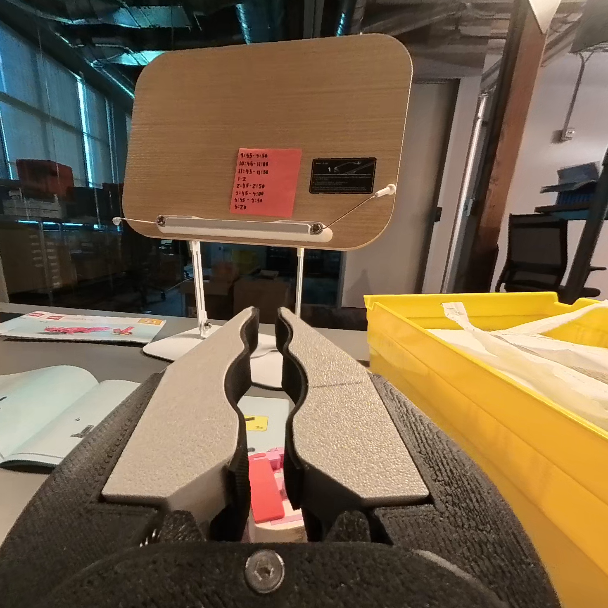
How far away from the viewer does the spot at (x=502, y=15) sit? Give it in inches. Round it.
approximately 124 in

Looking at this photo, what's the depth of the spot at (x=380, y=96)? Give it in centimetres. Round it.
approximately 40 cm

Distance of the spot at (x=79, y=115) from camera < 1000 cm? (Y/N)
Y

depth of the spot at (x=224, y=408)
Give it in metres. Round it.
approximately 0.08 m

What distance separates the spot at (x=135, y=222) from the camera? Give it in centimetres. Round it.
approximately 43 cm

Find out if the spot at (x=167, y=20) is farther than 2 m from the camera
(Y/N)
Y

